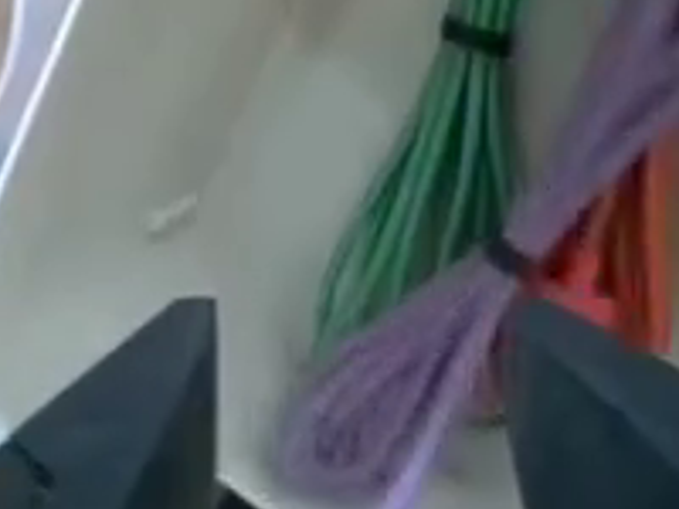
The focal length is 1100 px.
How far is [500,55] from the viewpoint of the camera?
8.62 inches

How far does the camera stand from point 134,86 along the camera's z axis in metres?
0.202

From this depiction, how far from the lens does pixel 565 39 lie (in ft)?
0.712

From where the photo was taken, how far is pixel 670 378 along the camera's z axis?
0.289 ft

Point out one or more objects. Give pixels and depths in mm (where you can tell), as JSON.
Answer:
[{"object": "white plastic bin", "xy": [181, 49], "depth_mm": 208}, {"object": "bundled purple USB cable", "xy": [656, 96]}]

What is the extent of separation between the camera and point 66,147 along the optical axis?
196mm

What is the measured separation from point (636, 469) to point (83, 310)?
159mm

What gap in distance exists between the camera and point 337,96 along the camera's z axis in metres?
0.240

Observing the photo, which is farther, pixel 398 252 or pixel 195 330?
pixel 398 252

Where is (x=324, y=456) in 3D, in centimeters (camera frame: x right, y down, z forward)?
(-0.3, 3.9, 22.2)

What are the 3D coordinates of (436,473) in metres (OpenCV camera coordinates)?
(0.019, 0.045, 0.233)

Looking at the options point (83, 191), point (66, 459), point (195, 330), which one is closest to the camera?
point (66, 459)

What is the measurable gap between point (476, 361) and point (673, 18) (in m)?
0.072

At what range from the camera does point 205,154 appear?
0.800 ft

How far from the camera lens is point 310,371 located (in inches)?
9.53

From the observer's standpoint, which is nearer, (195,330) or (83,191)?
(195,330)

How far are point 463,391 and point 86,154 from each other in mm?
85

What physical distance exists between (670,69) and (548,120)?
3.5 cm
